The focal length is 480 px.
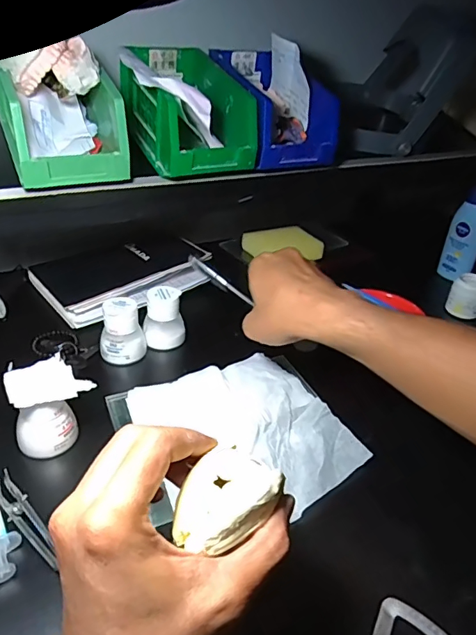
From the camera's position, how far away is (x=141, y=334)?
532mm

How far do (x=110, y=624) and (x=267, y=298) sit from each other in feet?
0.864

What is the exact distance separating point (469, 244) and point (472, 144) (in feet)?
0.582

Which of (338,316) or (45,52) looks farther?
(45,52)

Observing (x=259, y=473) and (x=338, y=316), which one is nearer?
(x=259, y=473)

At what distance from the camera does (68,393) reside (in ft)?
1.280

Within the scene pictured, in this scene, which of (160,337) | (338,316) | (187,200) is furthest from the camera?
(187,200)

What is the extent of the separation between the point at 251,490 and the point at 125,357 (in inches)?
12.17

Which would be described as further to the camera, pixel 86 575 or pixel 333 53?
pixel 333 53

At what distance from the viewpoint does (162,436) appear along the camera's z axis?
23.0 cm

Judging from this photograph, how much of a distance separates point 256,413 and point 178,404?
0.254 ft

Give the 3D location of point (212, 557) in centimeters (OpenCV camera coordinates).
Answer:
(-1.2, 11.5, 22.8)

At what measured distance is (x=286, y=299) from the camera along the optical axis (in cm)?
39.1

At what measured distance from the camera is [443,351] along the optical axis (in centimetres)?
32.0

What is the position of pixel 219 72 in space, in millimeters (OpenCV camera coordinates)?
(-21, -276, 534)

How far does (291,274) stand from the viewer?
407 mm

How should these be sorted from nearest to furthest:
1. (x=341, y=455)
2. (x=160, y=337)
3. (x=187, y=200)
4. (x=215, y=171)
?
(x=341, y=455)
(x=215, y=171)
(x=160, y=337)
(x=187, y=200)

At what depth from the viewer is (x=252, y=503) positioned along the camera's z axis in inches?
9.20

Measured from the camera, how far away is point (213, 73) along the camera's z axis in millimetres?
545

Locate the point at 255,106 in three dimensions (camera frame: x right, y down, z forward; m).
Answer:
(0.018, -0.219, 0.493)

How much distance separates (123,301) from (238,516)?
1.076ft

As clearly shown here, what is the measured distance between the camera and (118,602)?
201 mm

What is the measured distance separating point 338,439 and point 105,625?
0.273m
